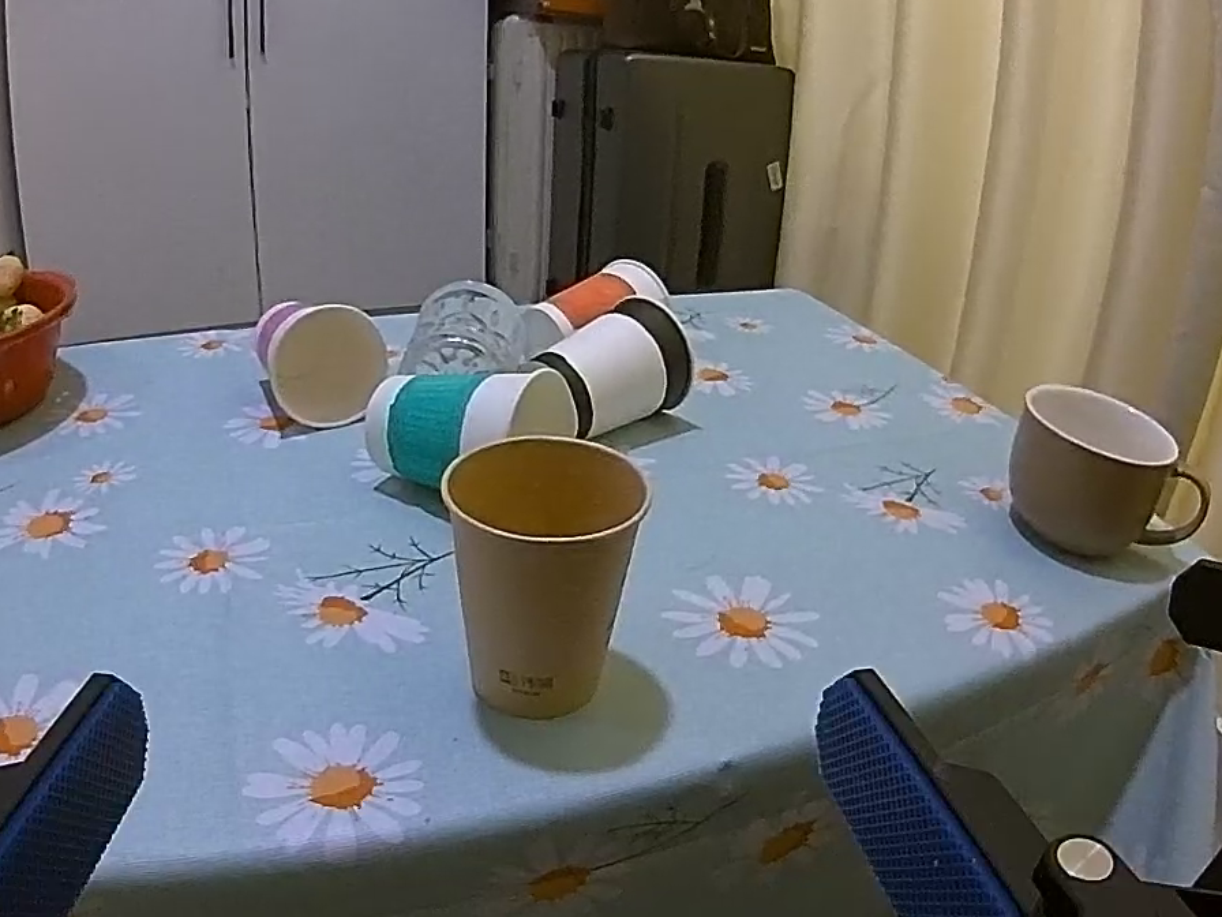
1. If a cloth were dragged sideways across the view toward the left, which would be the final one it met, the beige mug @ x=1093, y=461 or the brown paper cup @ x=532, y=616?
the brown paper cup
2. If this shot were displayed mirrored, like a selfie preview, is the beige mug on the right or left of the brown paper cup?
left
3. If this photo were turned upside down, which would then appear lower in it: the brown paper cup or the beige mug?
the beige mug
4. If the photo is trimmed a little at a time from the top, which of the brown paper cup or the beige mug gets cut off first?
the beige mug
